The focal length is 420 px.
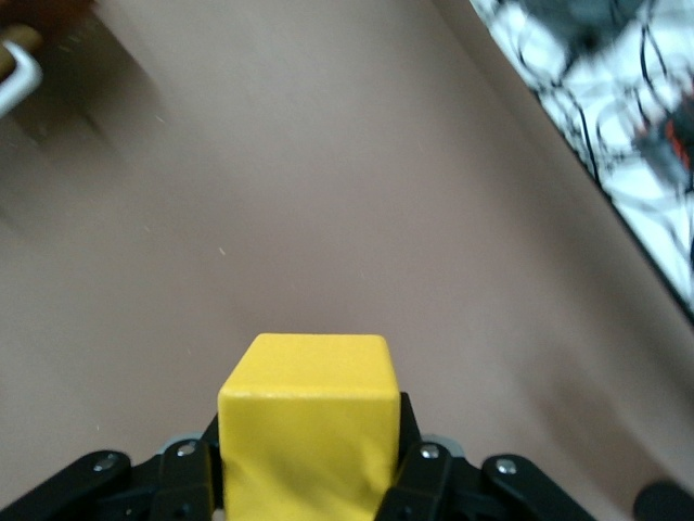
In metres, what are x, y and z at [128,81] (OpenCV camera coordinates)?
(-0.288, -0.234, 0.541)

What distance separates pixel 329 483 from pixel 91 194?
22.43 inches

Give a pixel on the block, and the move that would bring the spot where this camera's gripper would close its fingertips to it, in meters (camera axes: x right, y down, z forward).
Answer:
[306,424], offset (-0.001, -0.014, -0.045)

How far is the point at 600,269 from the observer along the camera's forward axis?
0.59 meters

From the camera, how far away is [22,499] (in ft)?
0.31

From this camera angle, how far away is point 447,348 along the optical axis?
23.47 inches

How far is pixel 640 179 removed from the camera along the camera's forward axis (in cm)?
49.2

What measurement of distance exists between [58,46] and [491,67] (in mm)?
565

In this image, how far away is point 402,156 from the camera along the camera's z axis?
22.31 inches

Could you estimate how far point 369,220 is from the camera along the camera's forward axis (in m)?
0.57

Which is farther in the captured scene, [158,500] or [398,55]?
[398,55]

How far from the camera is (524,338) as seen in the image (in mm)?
600

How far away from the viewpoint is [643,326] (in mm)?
606

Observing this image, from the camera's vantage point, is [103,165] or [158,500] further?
[103,165]

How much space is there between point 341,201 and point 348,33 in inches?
8.66

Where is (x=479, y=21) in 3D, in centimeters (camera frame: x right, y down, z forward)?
(17.2, -31.9, 55.1)

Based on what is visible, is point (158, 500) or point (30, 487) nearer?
point (158, 500)

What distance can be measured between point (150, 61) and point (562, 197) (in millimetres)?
582
